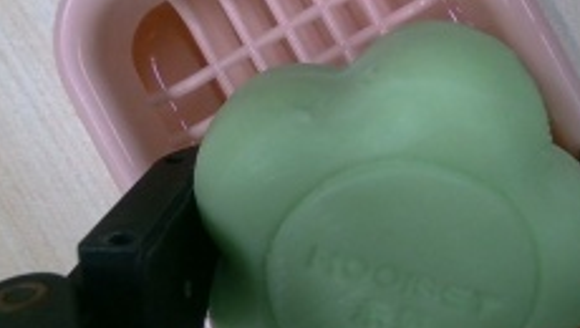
Relative to the camera, is pixel (387, 208) nearer than pixel (485, 6)? Answer in JSON. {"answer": true}
Tell me if pixel (187, 66) is farther away than pixel (223, 321). Answer in JSON. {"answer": true}
I'm trying to figure out if pixel (107, 89) or pixel (427, 218) is closer to the camera. Which? Answer in JSON. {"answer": "pixel (427, 218)"}
Work out how far pixel (107, 89) is from pixel (187, 66). Answer in centimetres. No need to be exact. Answer in JSON. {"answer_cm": 2}
depth of pixel (21, 304)
Answer in centimetres. No need to be exact. Answer in JSON. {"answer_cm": 7}
